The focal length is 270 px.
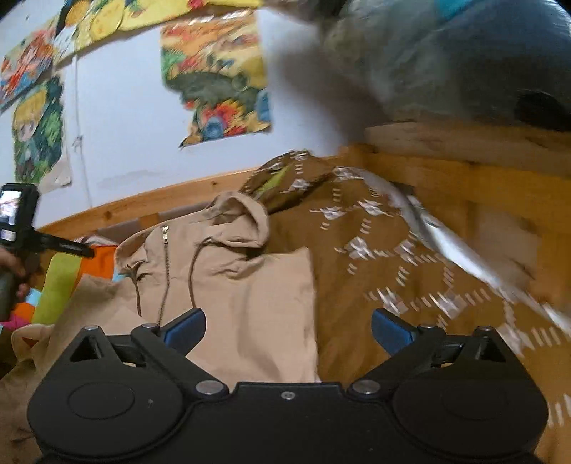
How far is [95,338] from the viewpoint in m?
0.070

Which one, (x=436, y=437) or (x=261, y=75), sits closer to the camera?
(x=436, y=437)

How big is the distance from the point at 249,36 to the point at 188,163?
0.370 meters

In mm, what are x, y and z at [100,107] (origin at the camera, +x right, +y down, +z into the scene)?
(-500, -368, 500)

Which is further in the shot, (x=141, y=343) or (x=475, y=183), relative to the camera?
(x=475, y=183)

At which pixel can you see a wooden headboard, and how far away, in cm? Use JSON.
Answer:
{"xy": [464, 171], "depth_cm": 30.8}

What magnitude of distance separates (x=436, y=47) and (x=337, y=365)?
0.384 meters

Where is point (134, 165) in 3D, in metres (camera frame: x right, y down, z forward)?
(-0.395, -0.206, 0.576)

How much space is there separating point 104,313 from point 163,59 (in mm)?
600

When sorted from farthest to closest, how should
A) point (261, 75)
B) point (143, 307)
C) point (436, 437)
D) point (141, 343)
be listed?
point (261, 75), point (143, 307), point (141, 343), point (436, 437)

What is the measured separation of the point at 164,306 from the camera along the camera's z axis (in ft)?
1.189

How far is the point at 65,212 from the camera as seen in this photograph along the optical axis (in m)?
0.561

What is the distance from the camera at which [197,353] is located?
31.2cm

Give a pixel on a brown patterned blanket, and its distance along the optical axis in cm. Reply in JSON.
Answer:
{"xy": [393, 250], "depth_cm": 33.1}

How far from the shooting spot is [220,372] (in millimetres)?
284

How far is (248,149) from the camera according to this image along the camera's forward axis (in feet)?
2.040

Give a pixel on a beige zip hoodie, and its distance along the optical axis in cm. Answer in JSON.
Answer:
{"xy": [228, 271], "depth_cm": 40.1}

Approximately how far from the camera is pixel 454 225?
1.167ft

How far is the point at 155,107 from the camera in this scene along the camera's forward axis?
1.770 ft

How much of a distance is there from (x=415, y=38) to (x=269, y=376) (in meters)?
0.439
